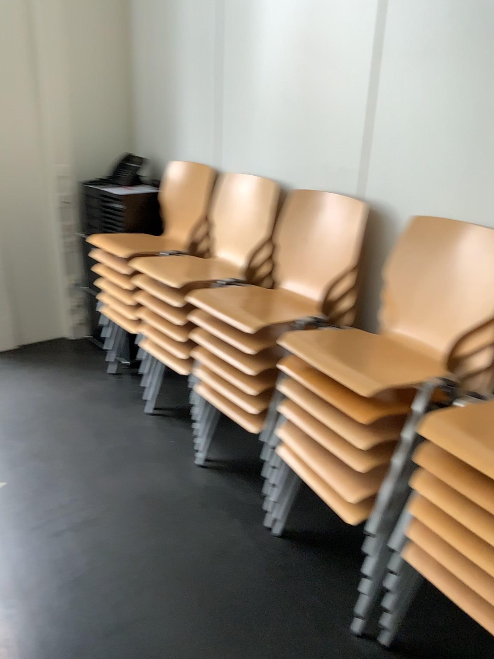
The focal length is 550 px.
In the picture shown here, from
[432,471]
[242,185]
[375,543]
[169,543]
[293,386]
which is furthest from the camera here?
[242,185]

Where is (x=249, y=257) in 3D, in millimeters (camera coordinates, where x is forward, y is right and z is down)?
(2492, 16, -295)

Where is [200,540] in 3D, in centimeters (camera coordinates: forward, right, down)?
(207, -17, 82)

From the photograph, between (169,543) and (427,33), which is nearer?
(427,33)

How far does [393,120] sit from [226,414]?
1237 millimetres

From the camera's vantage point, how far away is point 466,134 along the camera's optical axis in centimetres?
170

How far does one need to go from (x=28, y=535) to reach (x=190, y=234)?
1554 millimetres

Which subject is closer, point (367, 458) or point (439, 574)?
point (439, 574)

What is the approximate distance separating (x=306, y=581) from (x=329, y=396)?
2.43 ft

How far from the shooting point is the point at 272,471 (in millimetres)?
2100

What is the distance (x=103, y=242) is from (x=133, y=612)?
1.72m

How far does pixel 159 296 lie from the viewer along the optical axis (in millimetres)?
2432

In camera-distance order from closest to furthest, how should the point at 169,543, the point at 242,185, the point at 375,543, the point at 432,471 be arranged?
the point at 432,471 < the point at 375,543 < the point at 169,543 < the point at 242,185

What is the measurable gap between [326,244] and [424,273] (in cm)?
41

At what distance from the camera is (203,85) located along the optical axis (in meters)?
2.79

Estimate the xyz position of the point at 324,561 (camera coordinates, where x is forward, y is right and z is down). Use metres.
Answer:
(2.02, 0.29, 0.88)

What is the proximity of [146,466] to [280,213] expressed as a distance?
4.19 feet

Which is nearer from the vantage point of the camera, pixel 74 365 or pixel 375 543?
pixel 375 543

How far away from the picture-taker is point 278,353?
6.21 feet

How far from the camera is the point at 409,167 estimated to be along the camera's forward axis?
6.21 feet

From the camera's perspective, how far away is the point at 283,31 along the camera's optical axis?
2176mm

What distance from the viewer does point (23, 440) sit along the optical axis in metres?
2.62

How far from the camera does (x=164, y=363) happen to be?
253 cm
